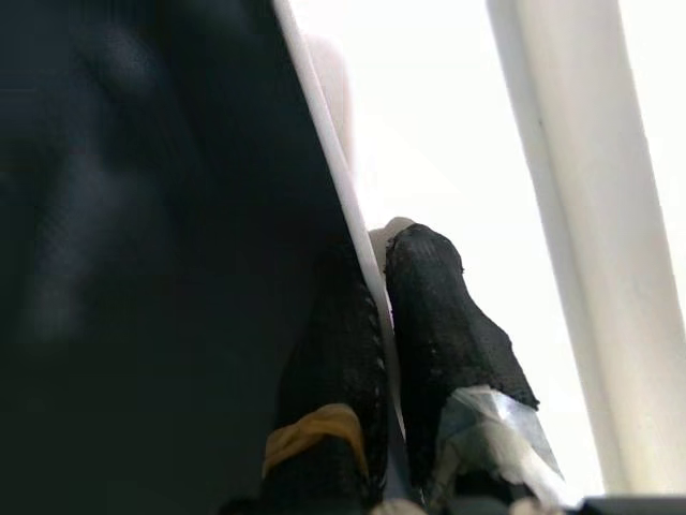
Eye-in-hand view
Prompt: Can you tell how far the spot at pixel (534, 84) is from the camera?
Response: The depth is 11.0 centimeters.

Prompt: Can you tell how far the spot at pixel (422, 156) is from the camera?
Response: The depth is 10.5 centimeters.

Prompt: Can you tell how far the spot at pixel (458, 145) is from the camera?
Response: The depth is 10.7 centimeters.

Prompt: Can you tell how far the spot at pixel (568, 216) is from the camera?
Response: The depth is 11.5 centimeters.

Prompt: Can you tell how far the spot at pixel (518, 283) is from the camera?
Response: The depth is 11.5 centimeters.

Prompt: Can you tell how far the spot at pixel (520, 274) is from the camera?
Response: The depth is 11.5 centimeters.

